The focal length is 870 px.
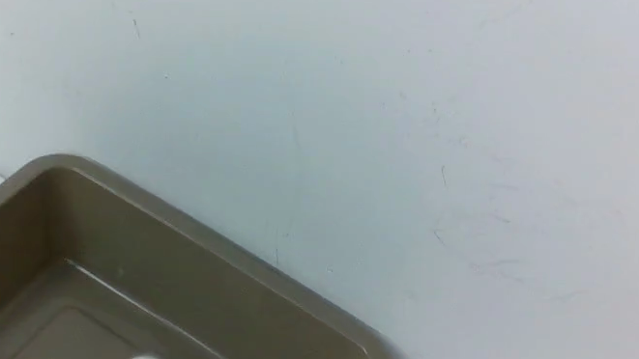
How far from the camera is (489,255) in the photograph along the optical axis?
0.533 meters

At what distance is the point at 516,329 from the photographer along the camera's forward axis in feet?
1.841

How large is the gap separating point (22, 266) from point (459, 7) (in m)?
0.402

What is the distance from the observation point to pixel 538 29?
41.9cm

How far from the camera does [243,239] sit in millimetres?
648

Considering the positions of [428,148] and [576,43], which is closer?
[576,43]

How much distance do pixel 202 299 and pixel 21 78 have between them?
0.216 meters

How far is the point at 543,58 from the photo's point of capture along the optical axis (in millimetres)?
429

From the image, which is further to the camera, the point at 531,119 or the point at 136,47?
the point at 136,47

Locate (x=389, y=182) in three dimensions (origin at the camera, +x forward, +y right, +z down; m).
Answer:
(0.535, 0.042, 0.002)

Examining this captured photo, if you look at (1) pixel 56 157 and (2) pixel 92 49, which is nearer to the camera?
(2) pixel 92 49

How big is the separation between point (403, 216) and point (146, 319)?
0.249 m

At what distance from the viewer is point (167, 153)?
0.626m

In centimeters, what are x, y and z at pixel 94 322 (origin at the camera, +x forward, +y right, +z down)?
(66.8, -17.5, 11.2)

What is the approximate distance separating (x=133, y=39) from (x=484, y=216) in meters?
0.247

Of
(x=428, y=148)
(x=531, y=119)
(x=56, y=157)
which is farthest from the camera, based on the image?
(x=56, y=157)

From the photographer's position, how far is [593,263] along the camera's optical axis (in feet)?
1.636

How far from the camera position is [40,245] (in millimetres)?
669

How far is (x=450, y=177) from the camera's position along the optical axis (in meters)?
0.507

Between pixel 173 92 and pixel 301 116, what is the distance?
0.098 meters

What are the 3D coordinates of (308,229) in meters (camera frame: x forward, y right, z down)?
(0.601, -0.007, 0.034)

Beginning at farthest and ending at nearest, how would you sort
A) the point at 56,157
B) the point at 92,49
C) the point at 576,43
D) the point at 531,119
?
the point at 56,157
the point at 92,49
the point at 531,119
the point at 576,43

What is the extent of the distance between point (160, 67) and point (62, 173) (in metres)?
0.138
